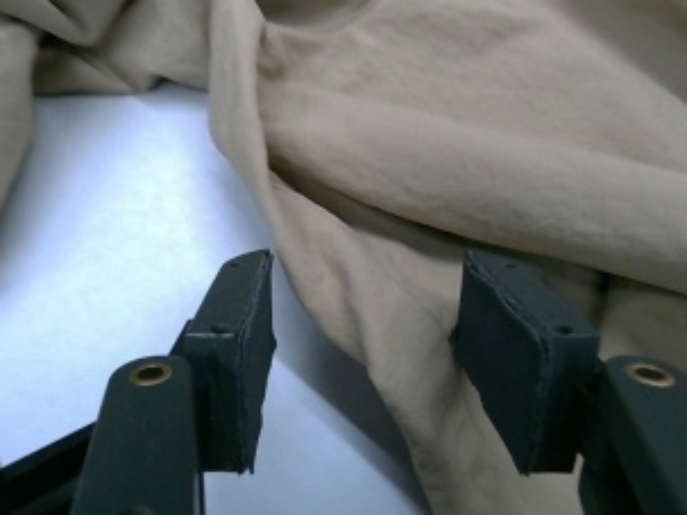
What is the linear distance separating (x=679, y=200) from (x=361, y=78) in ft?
0.308

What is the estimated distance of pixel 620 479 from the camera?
64 mm

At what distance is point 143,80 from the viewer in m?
0.156

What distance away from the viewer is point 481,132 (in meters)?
0.106

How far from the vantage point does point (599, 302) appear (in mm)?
117

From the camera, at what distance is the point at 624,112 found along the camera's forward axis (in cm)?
15.7

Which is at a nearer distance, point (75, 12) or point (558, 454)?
point (558, 454)

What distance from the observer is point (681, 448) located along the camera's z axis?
55 millimetres

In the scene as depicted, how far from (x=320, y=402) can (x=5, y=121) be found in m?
0.109

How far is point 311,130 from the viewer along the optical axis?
12.0 cm

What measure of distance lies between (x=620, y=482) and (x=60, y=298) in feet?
0.407

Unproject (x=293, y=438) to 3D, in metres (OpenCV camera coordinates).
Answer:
(-0.012, 0.042, 0.115)

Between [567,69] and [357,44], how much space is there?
0.224 ft

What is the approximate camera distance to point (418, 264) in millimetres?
121

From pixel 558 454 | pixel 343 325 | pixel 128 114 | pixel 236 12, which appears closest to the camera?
pixel 558 454

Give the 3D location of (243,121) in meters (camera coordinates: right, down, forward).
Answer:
(-0.022, -0.030, 0.109)

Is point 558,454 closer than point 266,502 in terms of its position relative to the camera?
Yes

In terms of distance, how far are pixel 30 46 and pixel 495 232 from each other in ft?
0.436

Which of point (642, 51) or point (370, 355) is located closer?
point (370, 355)

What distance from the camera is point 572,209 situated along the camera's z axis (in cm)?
9.5

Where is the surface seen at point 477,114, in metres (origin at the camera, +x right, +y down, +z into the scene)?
(0.042, -0.045, 0.157)

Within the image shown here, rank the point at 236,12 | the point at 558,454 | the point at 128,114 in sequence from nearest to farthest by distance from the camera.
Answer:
the point at 558,454 → the point at 236,12 → the point at 128,114

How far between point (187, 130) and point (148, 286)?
5.4cm
